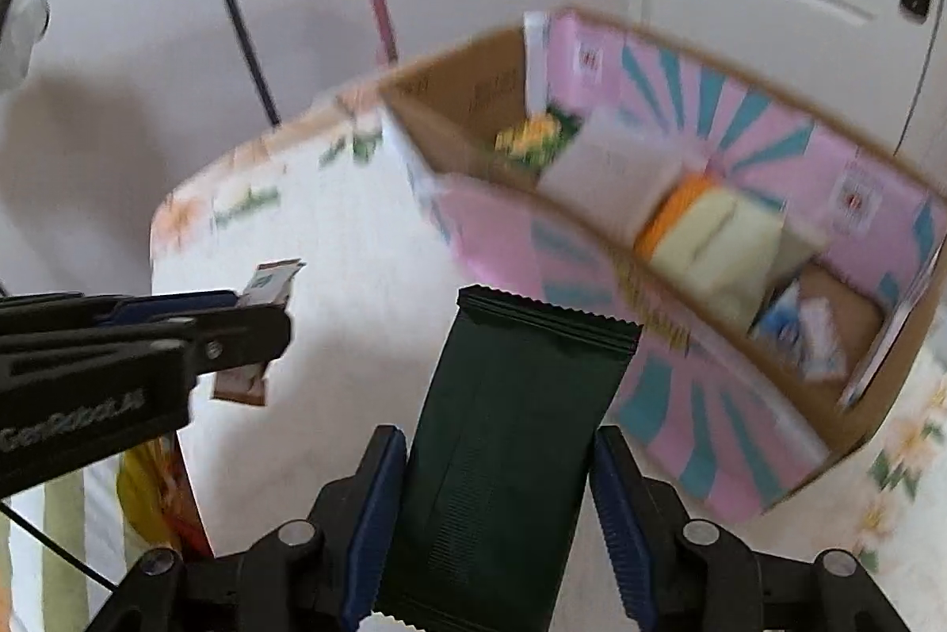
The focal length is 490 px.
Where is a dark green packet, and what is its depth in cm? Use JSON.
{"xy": [525, 382], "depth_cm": 12.1}
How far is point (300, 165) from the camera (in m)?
0.42
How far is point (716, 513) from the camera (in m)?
0.19
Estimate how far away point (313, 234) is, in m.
0.35
